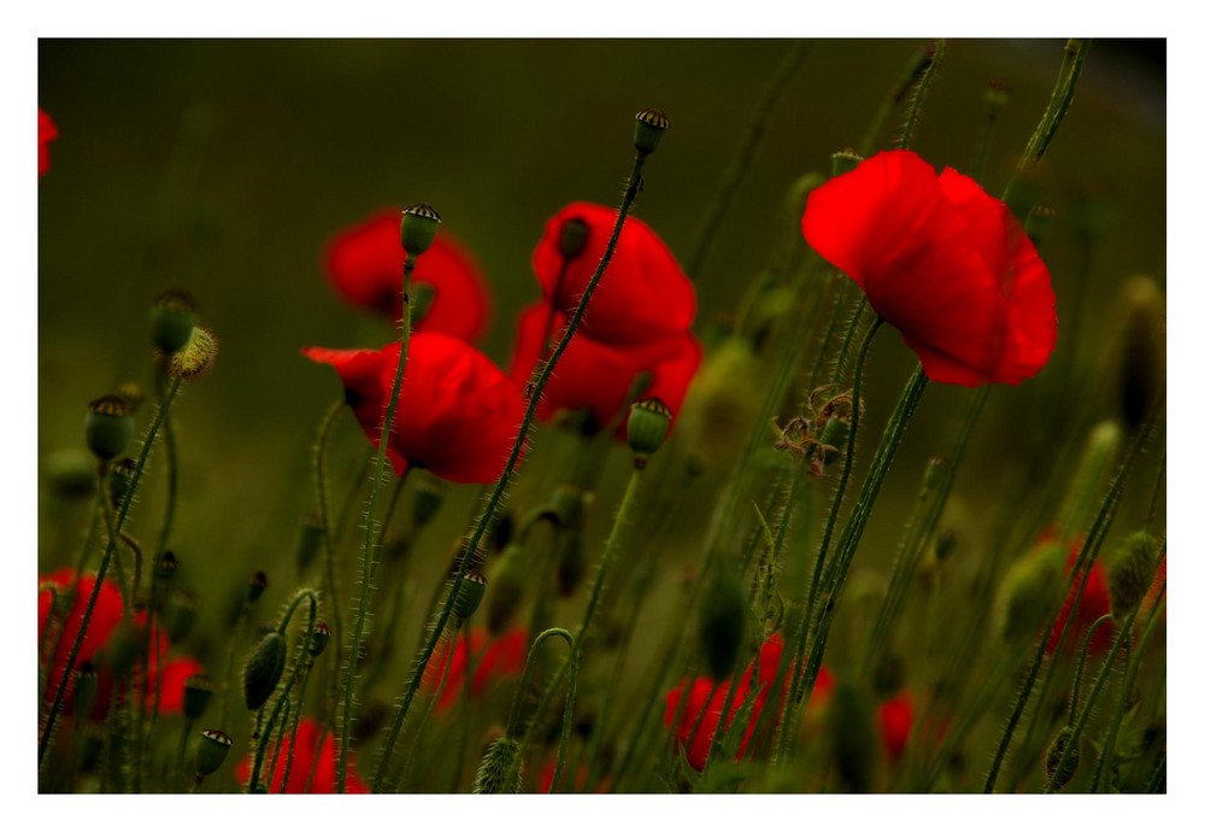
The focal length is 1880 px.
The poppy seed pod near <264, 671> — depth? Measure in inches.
About 16.3 inches from the camera.
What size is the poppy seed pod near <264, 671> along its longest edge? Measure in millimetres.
It comes to about 18 millimetres.
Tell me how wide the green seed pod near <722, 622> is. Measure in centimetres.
That'd be about 1.0 centimetres.
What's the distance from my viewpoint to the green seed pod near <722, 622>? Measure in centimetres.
39.9 centimetres from the camera.
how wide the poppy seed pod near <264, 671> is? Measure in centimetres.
Around 0.8 centimetres across.
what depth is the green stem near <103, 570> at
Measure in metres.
About 0.434 metres from the camera.
